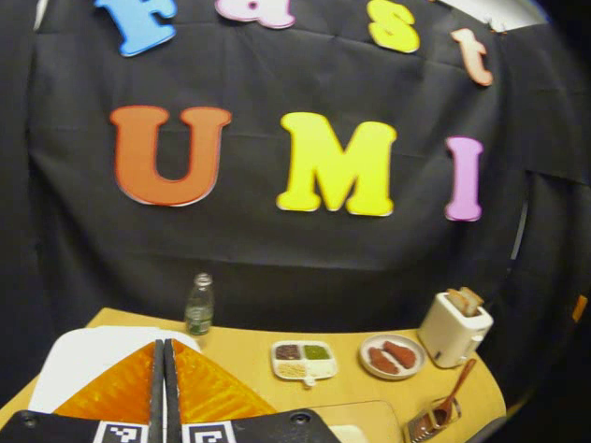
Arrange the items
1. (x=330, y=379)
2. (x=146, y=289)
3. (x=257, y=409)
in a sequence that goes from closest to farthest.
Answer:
(x=257, y=409)
(x=330, y=379)
(x=146, y=289)

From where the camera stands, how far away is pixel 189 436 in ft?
0.209

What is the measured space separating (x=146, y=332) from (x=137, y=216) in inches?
15.42

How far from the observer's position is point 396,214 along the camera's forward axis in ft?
2.841

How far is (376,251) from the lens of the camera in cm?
87.9

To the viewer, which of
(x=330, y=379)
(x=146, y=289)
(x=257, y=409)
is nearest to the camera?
(x=257, y=409)

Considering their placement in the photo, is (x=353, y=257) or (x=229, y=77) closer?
(x=229, y=77)

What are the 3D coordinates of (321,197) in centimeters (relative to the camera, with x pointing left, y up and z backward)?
(-7.1, 7.0, -79.7)

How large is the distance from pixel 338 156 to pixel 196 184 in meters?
0.382

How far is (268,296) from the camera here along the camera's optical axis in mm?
807

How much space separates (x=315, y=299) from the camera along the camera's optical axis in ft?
2.809

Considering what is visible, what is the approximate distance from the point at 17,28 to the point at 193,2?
52.0 cm

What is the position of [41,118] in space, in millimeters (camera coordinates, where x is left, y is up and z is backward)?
(639, 324, -529)

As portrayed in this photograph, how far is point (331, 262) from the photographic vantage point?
84.1cm

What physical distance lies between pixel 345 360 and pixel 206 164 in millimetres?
647

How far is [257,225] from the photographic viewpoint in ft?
2.517

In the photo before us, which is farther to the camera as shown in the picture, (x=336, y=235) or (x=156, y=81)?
(x=336, y=235)

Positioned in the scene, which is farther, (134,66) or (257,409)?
(134,66)

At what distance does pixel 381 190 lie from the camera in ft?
2.731

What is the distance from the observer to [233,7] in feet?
2.049

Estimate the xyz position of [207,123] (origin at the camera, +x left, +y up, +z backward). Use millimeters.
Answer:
(206, 277, -682)

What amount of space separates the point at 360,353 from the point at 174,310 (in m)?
0.520

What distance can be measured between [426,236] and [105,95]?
1.033m
